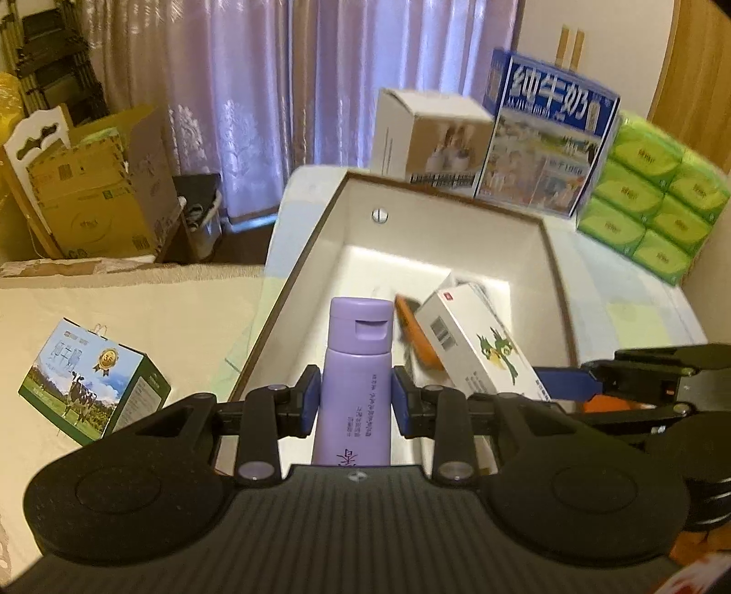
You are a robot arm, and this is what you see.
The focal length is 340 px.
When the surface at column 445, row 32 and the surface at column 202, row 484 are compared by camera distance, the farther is the surface at column 445, row 32.
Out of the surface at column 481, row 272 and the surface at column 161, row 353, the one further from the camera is the surface at column 161, row 353.
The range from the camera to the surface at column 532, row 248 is 37.7 cm.
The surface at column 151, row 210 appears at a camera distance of 85.3 cm.
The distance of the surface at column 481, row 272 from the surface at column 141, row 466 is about 45.0 cm.
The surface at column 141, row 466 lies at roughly 5.3 cm from the camera.
